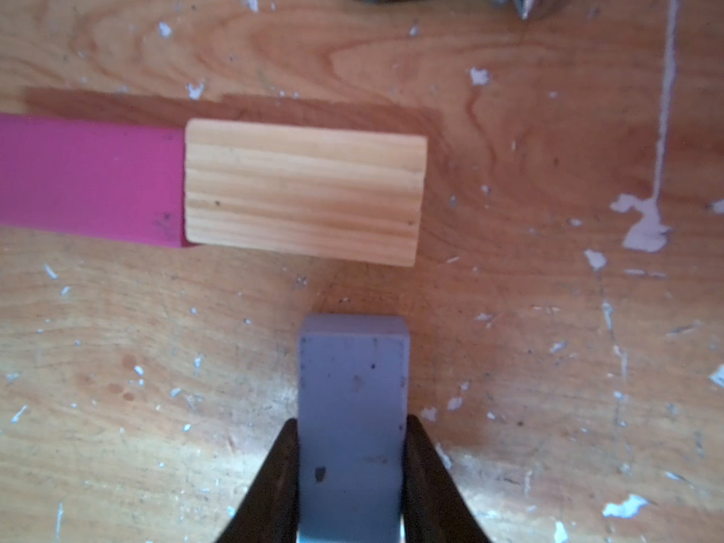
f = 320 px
### My fingers need to get to the plain wood block seen at (298, 190). Left or right, up or down, forward or back, by how much each?
left: 1.4 centimeters; up: 6.6 centimeters; forward: 1.4 centimeters

